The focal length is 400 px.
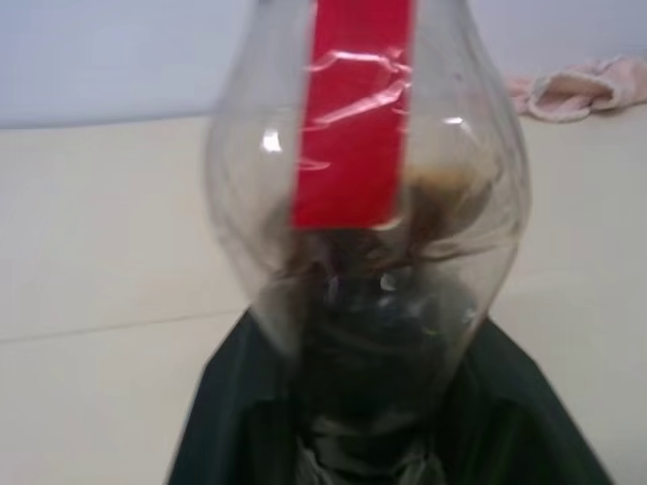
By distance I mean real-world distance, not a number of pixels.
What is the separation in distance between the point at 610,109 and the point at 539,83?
11.6 centimetres

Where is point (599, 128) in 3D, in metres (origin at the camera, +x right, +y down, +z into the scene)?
(0.299, -0.127, 0.425)

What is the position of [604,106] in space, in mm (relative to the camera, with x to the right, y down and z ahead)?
(296, -148, 415)

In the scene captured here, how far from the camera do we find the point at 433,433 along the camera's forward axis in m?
0.069

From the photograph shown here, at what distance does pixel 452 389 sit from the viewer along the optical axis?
67 mm

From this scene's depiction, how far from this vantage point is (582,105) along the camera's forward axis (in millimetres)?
420

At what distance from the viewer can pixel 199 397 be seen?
0.063 meters

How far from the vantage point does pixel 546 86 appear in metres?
0.417

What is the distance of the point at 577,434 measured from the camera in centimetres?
6.1

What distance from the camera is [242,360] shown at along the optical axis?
67 mm

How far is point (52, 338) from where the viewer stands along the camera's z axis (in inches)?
7.80

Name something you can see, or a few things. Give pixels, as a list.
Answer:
- drink (383, 333)
